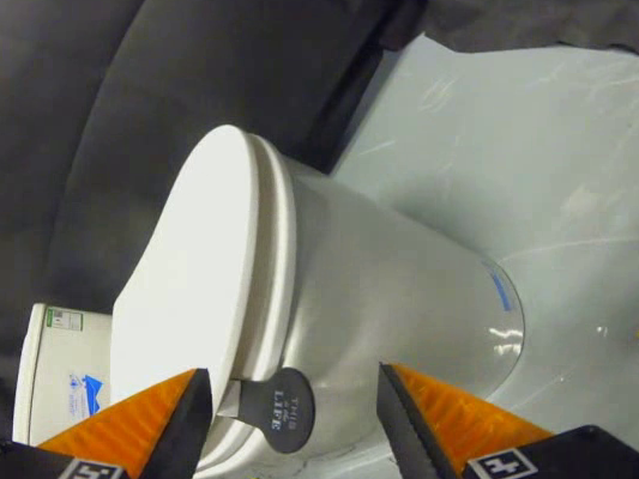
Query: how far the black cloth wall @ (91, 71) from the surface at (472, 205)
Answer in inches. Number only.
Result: 30.3
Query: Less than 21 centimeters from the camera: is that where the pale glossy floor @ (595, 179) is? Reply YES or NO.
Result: NO
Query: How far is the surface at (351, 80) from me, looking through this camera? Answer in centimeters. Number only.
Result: 88.8
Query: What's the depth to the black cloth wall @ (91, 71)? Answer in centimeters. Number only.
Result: 60.2
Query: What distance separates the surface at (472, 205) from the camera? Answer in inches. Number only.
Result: 22.6
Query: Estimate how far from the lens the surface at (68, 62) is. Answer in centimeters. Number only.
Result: 56.8
